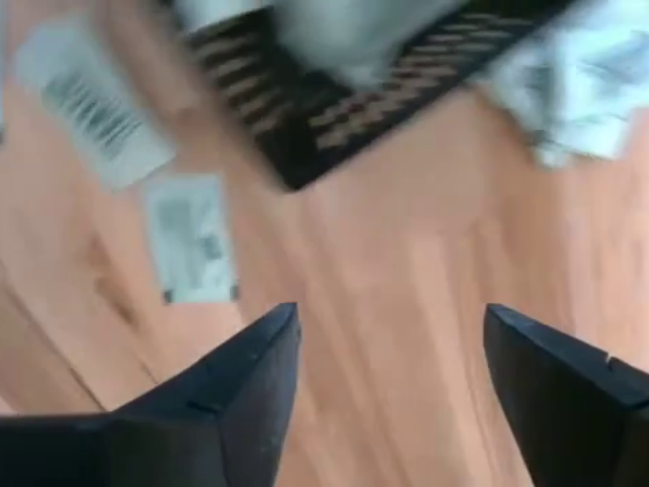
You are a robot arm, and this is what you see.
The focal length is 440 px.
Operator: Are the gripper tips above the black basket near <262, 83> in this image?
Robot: no
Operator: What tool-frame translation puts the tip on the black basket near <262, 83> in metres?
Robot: left 0.045, up 0.055 and forward 0.078
